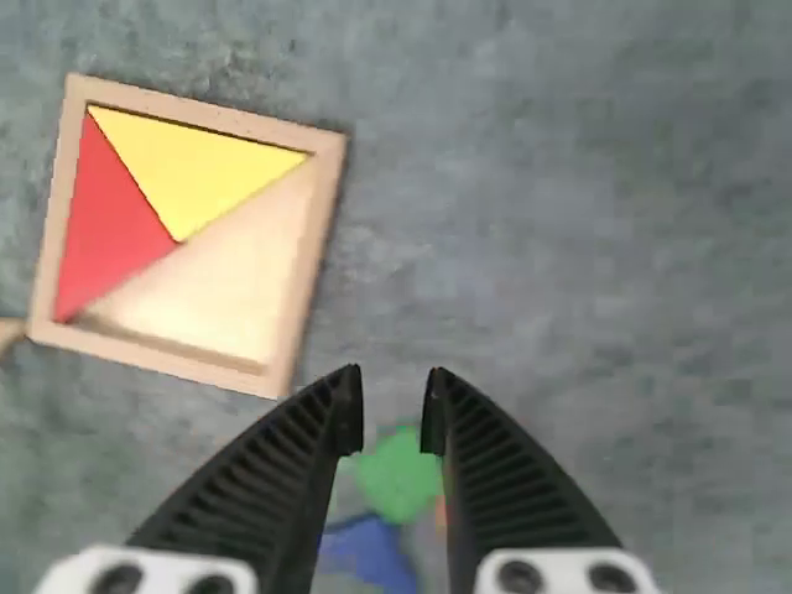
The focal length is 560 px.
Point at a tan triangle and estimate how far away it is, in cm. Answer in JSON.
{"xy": [213, 296], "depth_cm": 25.9}
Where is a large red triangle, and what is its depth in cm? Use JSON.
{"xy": [116, 235], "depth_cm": 25.1}
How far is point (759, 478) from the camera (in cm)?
26.4
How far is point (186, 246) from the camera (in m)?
0.254
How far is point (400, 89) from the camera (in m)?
0.240
